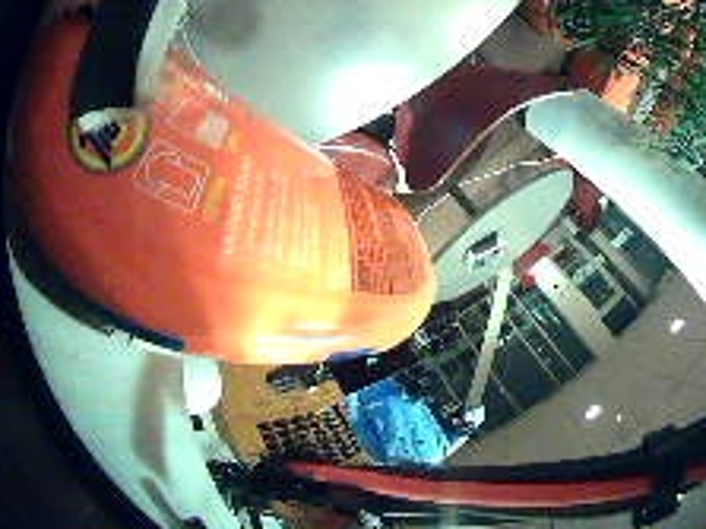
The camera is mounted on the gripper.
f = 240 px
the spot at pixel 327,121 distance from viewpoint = 27.8cm
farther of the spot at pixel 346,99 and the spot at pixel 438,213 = The spot at pixel 438,213
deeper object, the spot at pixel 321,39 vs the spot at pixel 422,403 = The spot at pixel 422,403
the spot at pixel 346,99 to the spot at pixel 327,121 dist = 3.8cm
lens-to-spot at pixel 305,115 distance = 26.4cm
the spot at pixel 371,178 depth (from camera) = 84.8cm
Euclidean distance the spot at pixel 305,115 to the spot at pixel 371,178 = 61.3cm
